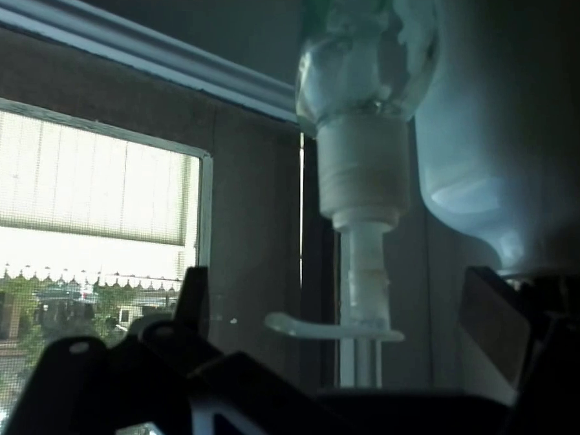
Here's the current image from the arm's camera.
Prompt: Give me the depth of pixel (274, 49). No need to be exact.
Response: Looks like 9in.

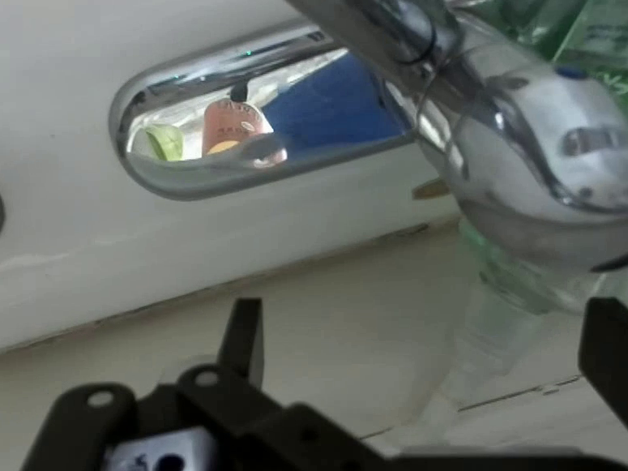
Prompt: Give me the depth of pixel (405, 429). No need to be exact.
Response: Looks like 9in.

